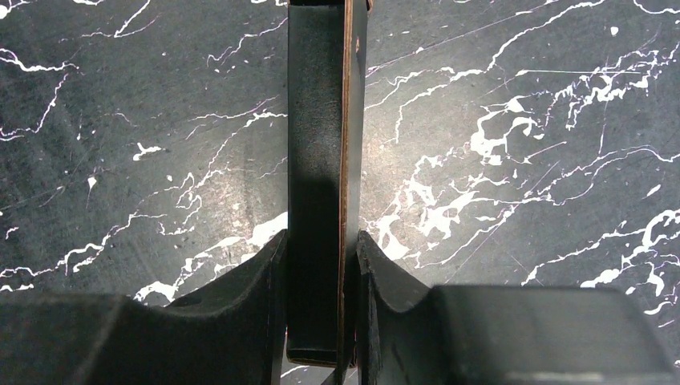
The estimated depth of the point at (603,216) from the camera is 8.6 inches.
The point at (180,69) lies at roughly 7.5 inches from the camera.
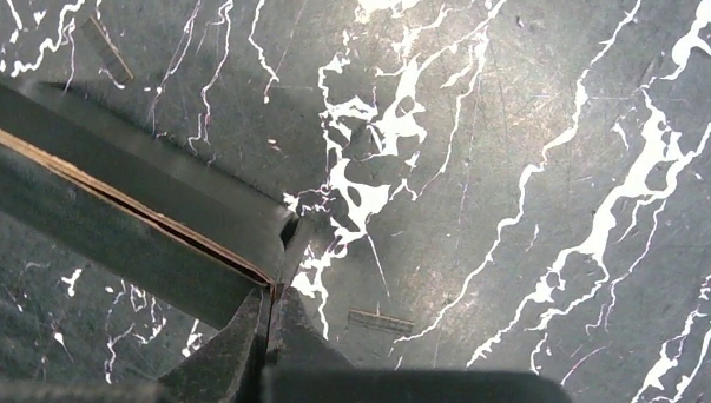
The estimated depth of the point at (106,198) from the camera is 5.7 inches.
The point at (338,265) lies at roughly 9.2 inches from the camera.
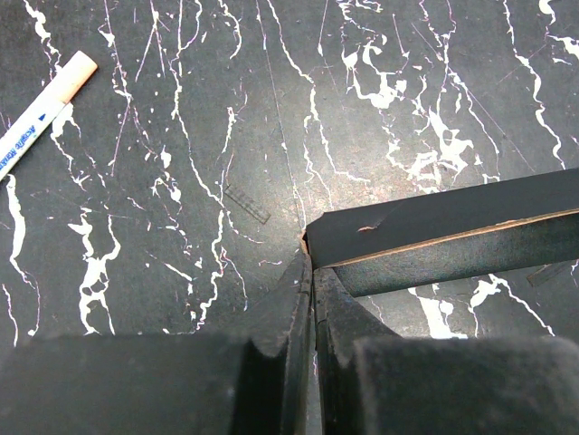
The estimated depth of the point at (114,292) from the camera is 9.0 inches.
The point at (440,240) lies at roughly 5.0 inches from the camera.
